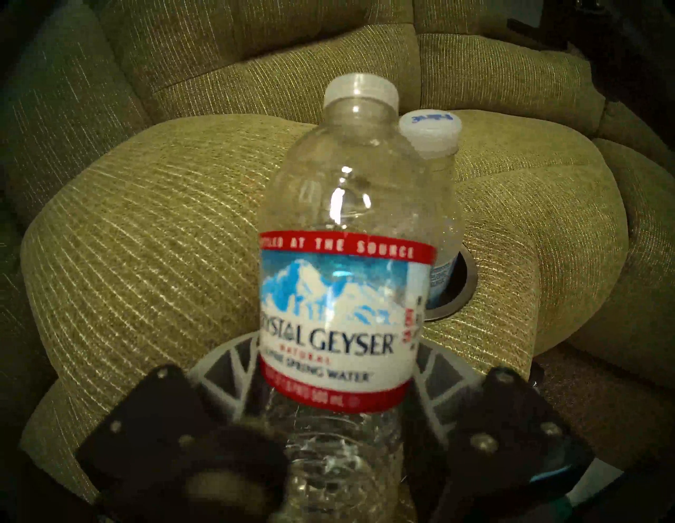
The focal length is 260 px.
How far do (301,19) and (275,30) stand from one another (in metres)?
0.058

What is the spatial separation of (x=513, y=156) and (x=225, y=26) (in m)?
0.547

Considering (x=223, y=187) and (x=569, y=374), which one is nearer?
(x=223, y=187)

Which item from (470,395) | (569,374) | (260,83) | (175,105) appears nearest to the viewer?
(470,395)

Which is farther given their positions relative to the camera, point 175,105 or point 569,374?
point 569,374

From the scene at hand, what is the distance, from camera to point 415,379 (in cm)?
8.4

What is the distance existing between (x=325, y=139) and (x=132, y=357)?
14.5 centimetres

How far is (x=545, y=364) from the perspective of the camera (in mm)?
595

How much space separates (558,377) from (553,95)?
0.758m

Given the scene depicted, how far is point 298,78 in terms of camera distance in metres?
0.449

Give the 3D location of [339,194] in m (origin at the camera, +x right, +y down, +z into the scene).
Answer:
(0.001, -0.021, 0.081)

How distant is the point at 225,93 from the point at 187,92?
0.205 feet

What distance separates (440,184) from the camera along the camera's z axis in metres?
0.145

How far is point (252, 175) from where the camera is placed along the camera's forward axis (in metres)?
0.188

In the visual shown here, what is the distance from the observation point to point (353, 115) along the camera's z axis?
0.094m

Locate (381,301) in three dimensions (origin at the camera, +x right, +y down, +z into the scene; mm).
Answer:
(13, 12, 72)

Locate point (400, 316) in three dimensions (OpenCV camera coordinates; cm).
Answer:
(1.9, 1.7, 7.5)

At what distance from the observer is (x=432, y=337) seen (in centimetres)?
17.9

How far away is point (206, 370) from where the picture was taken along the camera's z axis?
0.080 metres

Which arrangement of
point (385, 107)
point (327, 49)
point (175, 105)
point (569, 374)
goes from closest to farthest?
point (385, 107)
point (175, 105)
point (327, 49)
point (569, 374)

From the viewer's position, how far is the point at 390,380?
0.076 metres

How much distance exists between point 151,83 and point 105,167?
9.44 inches

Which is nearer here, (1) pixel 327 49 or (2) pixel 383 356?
(2) pixel 383 356
